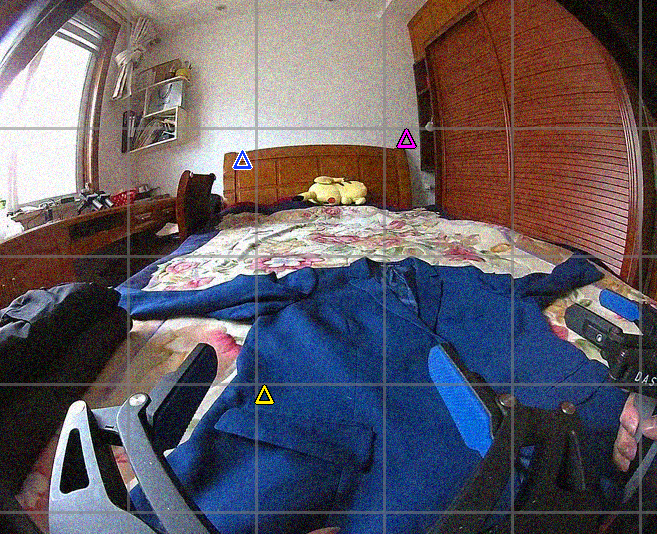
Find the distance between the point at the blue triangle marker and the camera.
5.5 ft
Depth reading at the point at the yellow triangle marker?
0.7 ft
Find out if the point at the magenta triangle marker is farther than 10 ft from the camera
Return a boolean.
False
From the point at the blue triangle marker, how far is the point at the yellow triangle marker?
6.0 ft
